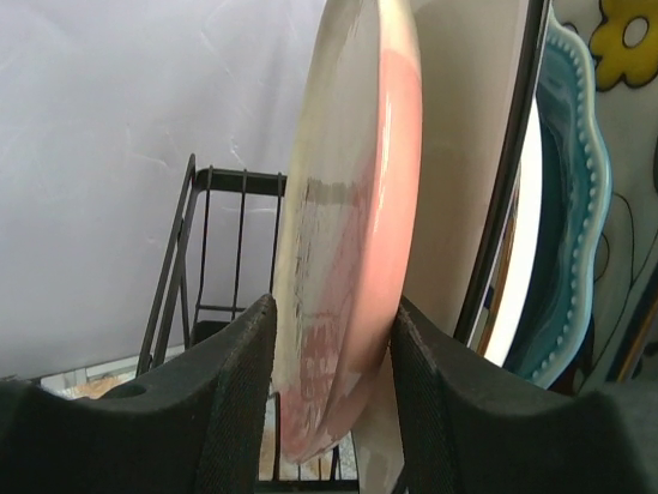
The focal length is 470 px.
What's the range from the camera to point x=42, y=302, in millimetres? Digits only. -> 427
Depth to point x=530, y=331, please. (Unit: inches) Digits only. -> 6
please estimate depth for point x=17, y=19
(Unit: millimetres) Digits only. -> 281
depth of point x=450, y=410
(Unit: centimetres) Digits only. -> 7
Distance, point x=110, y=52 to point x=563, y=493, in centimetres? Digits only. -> 35
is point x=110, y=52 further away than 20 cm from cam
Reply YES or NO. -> YES
